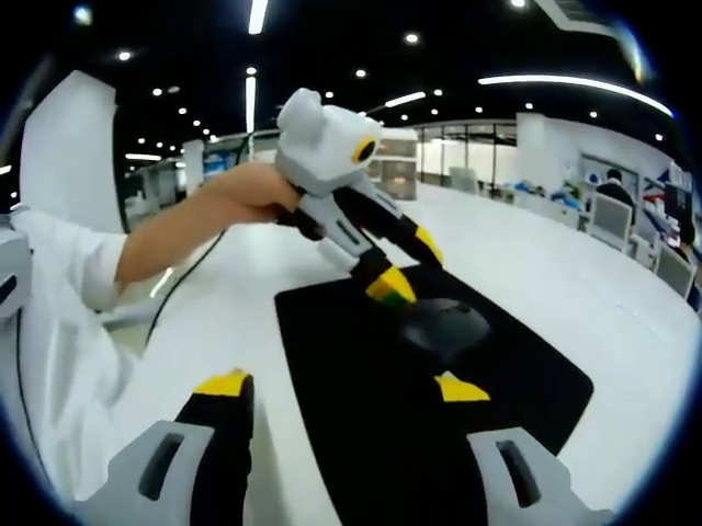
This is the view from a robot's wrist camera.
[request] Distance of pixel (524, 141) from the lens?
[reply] approx. 122 in
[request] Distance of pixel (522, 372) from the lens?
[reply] approx. 5 in
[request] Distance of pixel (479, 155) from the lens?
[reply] approx. 170 in
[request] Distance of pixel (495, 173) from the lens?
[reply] approx. 163 in
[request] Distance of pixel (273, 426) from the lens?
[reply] approx. 4 in
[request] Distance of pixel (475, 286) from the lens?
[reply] approx. 9 in
